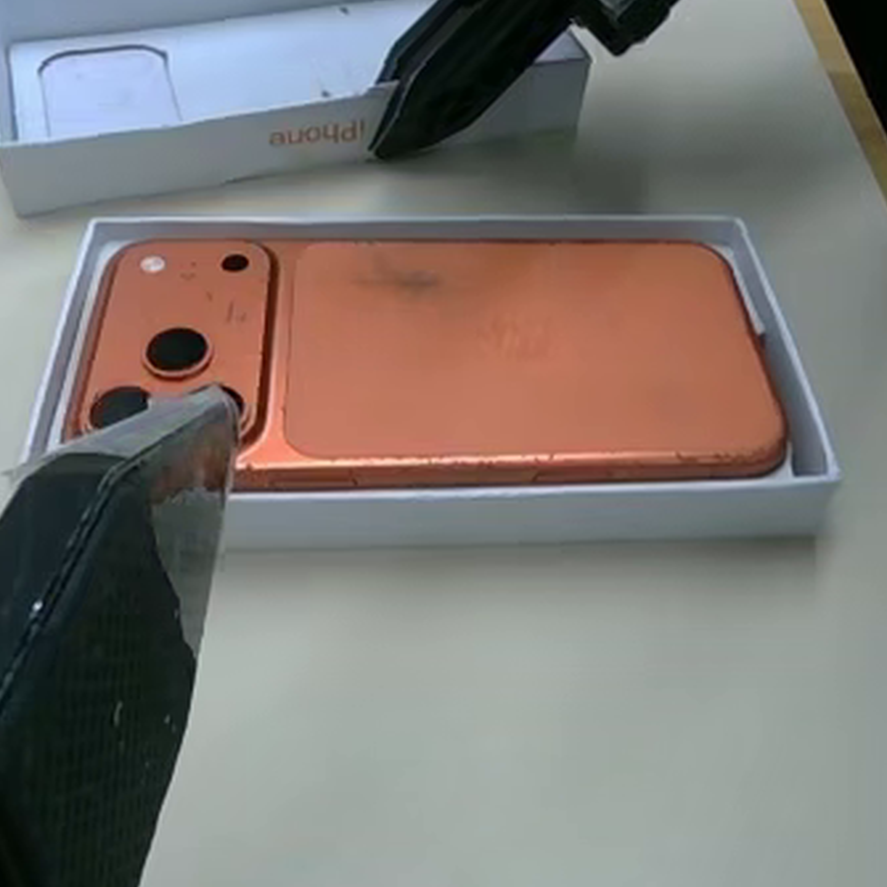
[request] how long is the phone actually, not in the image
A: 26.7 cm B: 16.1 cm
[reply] B: 16.1 cm
